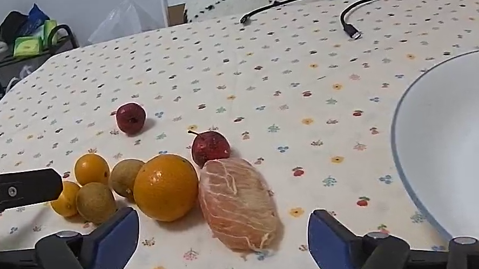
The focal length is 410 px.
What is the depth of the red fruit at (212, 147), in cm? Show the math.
Actual size ≈ 2.5 cm
Edges: (191, 149), (230, 147)
Size in pixels = √((230 − 191)² + (149 − 147)²) = 39 px
Depth = focal length × actual size / size in pixels = 410 × 2.5 / 39 = 26.3 cm
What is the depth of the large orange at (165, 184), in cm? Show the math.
Actual size ≈ 3.8 cm
Edges: (165, 154), (165, 221)
Size in pixels = 221 − 154 = 67 px
Depth = focal length × actual size / size in pixels = 410 × 3.8 / 67 = 23.3 cm
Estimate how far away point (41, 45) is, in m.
1.73
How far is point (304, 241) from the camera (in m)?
0.20
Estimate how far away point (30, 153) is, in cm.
34.2
